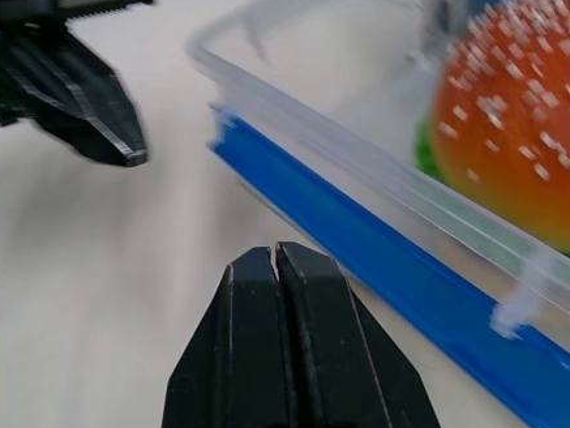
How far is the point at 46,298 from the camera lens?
0.807 ft

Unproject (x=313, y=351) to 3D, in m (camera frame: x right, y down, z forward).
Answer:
(0.004, 0.017, 0.065)

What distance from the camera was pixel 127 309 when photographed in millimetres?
228

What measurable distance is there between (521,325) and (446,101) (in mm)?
71

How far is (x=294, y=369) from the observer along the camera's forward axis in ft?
0.216

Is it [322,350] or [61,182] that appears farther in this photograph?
[61,182]

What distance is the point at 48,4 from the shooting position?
17.9cm

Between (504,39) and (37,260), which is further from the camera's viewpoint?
(37,260)

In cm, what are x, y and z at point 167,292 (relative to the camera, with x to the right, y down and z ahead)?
(-5.3, 3.6, 22.9)

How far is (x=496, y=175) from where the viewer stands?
14.6cm

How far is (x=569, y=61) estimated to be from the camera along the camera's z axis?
0.471 feet

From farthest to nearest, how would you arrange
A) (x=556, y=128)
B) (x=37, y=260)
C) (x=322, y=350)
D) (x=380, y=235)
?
(x=37, y=260), (x=380, y=235), (x=556, y=128), (x=322, y=350)

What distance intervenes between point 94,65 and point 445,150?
114mm

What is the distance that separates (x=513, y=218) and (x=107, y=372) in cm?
16.2

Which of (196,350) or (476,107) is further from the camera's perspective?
(476,107)

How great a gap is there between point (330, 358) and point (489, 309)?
0.094m

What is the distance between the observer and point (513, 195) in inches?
5.67

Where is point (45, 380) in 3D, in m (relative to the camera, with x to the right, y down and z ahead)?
(-0.103, 0.071, 0.211)

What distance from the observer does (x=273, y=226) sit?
244mm

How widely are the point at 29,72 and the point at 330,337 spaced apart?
0.144 meters

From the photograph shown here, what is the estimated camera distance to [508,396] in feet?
0.432

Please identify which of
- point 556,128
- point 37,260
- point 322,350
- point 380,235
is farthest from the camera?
point 37,260
